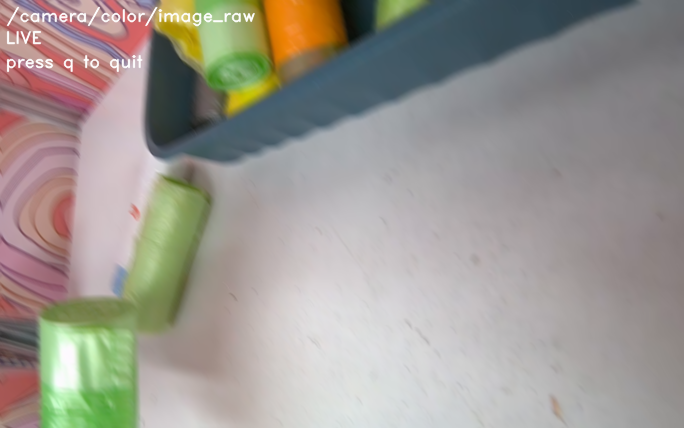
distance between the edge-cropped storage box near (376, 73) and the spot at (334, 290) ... 0.12 meters
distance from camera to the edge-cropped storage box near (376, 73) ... 0.17 meters
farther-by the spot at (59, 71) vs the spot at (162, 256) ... 0.28 meters
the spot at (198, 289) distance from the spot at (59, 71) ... 0.54 meters
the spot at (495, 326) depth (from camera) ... 0.18 meters
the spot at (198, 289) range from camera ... 0.31 meters
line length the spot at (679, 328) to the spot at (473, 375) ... 0.07 meters
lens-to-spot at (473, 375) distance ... 0.18 meters
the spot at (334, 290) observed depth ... 0.23 meters
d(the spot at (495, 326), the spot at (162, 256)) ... 0.25 meters
